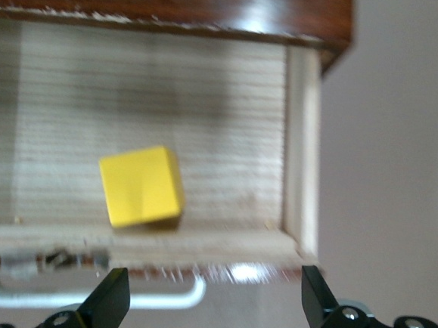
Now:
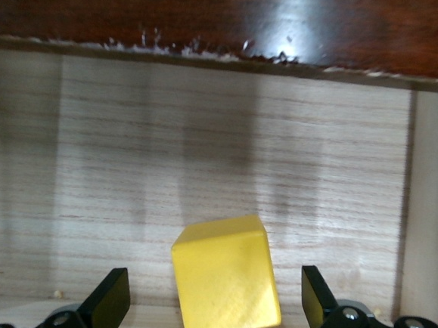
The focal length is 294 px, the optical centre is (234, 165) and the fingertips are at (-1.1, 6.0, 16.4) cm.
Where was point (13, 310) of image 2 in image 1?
out of view
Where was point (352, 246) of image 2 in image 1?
[248, 175]
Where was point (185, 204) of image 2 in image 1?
[120, 147]
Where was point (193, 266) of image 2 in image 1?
[115, 173]
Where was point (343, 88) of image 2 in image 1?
[236, 58]
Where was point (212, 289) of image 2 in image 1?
[128, 188]
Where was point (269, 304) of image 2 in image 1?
[169, 198]
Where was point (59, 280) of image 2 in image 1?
[18, 209]
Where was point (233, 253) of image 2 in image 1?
[144, 163]
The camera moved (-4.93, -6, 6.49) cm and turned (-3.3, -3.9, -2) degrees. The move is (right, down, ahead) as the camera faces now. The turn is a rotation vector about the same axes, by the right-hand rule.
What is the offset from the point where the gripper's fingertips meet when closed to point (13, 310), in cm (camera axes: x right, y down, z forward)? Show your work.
Match in image 1: out of view, so can't triangulate
Estimated depth ~ 19.1 cm
Right of the camera ~ -14.5 cm
Down from the camera ~ 9.6 cm
Offset = (right, down, depth) - fingertips = (-14.5, 9.6, 19.1) - (-1.1, 6.0, 16.4) = (-13.4, 3.6, 2.7) cm
Between the fingers? no
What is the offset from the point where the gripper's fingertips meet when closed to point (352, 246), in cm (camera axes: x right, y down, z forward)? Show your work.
Match in image 1: (248, 175)
Lens distortion: small
Without the rotation = (248, 175) rotated by (3.3, 3.9, 2) degrees = (268, 159)
Shift in y = 159 - 246 = -87 px
Pixels from centre = 159 - 165 = -6 px
Depth = (focal length * move down - pixels from centre * move ahead) / shift = (294 * (-6) - (-6) * 6.49) / (-87) = (-1764 - (-38.94)) / (-87) = -1725.06 / (-87) = 19.8 cm
Right of the camera = (x - centre x) * depth / focal length = (352 - 234) * 19.8 / 294 = 7.9 cm
Down from the camera = (y - centre y) * depth / focal length = (246 - 165) * 19.8 / 294 = 5.5 cm
Offset = (right, down, depth) - fingertips = (7.9, 5.5, 19.8) - (-1.1, 6.0, 16.4) = (9.0, -0.5, 3.4) cm
Between the fingers? no
